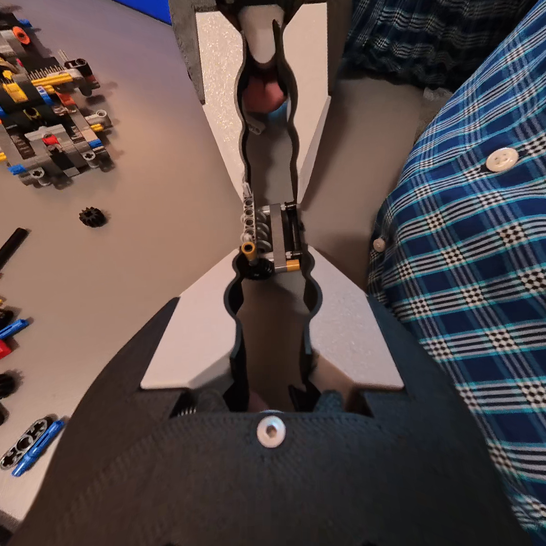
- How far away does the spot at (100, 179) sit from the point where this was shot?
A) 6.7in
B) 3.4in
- A
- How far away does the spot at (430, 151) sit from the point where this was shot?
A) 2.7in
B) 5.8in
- B
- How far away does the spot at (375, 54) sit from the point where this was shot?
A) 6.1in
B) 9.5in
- B
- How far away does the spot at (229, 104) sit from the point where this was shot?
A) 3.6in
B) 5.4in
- B
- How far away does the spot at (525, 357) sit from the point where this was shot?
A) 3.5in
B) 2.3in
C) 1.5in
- A
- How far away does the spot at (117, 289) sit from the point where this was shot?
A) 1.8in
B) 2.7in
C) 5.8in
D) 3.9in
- C
